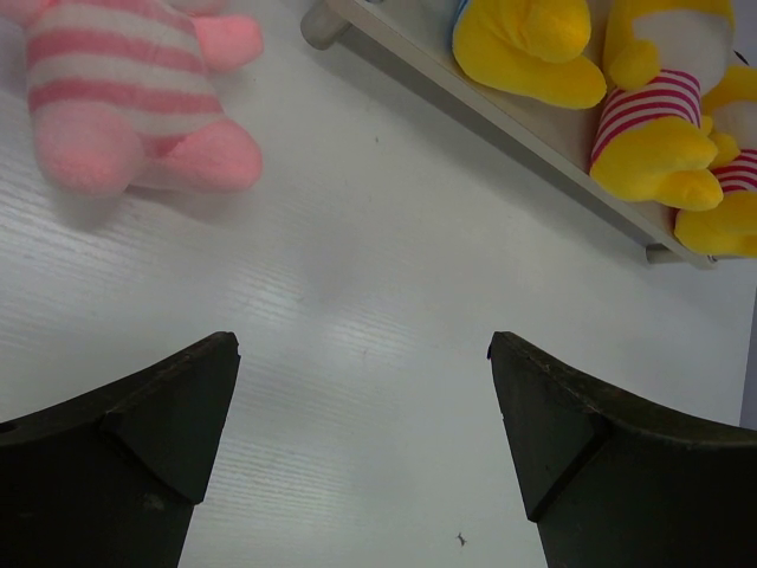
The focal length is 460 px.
fingertips—the pink striped toy at [131, 96] distance?

Approx. 14.4 cm.

